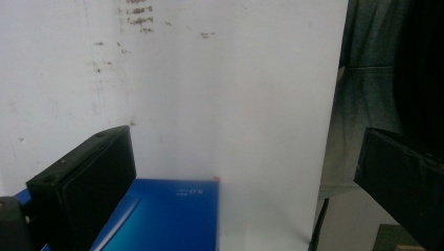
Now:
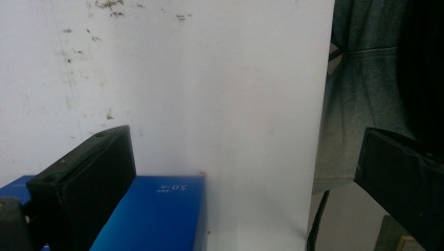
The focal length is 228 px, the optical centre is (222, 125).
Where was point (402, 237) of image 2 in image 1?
[397, 247]
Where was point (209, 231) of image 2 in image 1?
[221, 234]
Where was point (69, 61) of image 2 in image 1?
[99, 71]
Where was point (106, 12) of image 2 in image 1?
[136, 28]
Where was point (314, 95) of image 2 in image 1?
[322, 108]
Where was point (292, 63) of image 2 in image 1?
[303, 79]
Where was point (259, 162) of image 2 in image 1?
[269, 169]
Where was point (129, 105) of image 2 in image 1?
[152, 113]
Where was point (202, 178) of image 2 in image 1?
[216, 183]
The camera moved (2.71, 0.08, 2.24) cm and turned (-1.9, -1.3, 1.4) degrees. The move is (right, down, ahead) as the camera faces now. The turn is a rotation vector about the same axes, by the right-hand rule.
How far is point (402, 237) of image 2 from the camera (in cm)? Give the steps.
In image 1: (397, 247)
Lens distortion: small
Corrected for the turn = (397, 247) rotated by (1.9, 1.3, -1.4) degrees = (405, 235)
Disparity in x = 405 - 402 = 3 px, too small to triangulate
Depth ≈ 110.7 cm
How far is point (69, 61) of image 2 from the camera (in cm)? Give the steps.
In image 1: (99, 71)
Lens distortion: small
Corrected for the turn = (99, 71) rotated by (1.9, 1.3, -1.4) degrees = (103, 67)
Disparity in x = 103 - 69 = 34 px
Pixels from centre = 103 - 222 = -119 px
Depth = (focal length × move right - pixels from centre × move ahead) / disparity = (228 × 2.71 - (-119) × 2.24) / 34 = (617.88 - (-266.56)) / 34 = 884.44 / 34 = 26.0 cm
